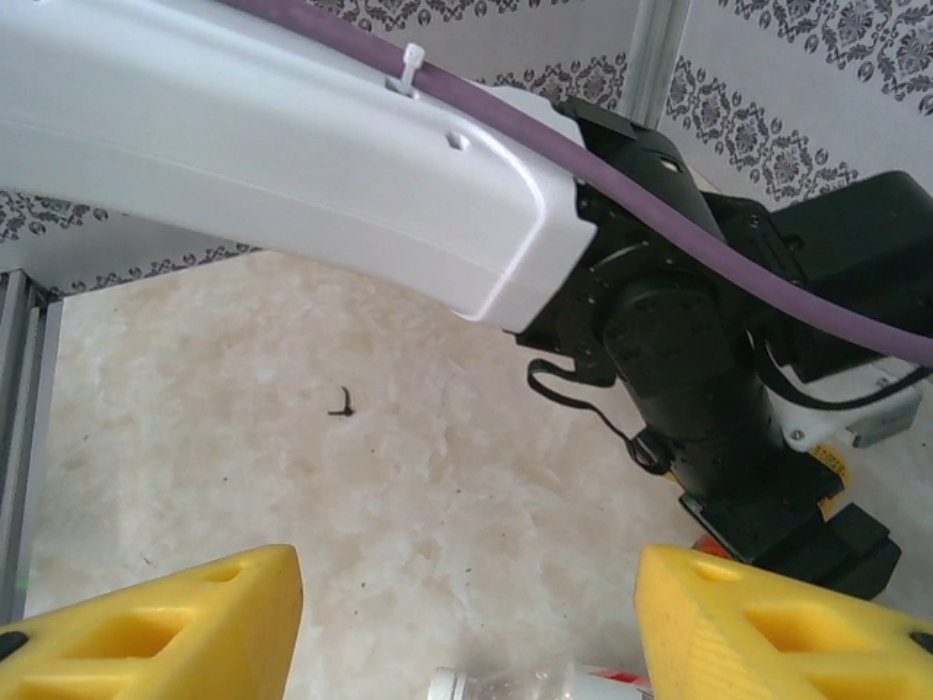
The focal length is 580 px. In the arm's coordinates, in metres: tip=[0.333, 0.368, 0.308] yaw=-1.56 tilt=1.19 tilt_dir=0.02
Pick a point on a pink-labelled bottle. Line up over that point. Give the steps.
Pink-labelled bottle: at (572, 681)
Going straight down, the gripper lands: below the picture
Gap right in the picture ≈ 0.050 m
Gap up in the picture ≈ 0.035 m
Picture right, in the arm's axes = (cos(yaw), sin(yaw)) = (cos(-1.56), sin(-1.56)) = (0.011, -1.000)
Picture up, in the arm's axes = (-sin(yaw), cos(yaw)) = (1.000, 0.011)
Move = gap right · picture right + gap up · picture up = 0.050 · (0.011, -1.000) + 0.035 · (1.000, 0.011) = (0.036, -0.050) m
Target = tip + move = (0.333, 0.368) + (0.036, -0.050) = (0.369, 0.318) m
Distance to move = √(0.036² + (-0.050)²) = 0.062 m
Lined up before the move (within 0.02 m)? 0.062 ≥ 0.02, so no
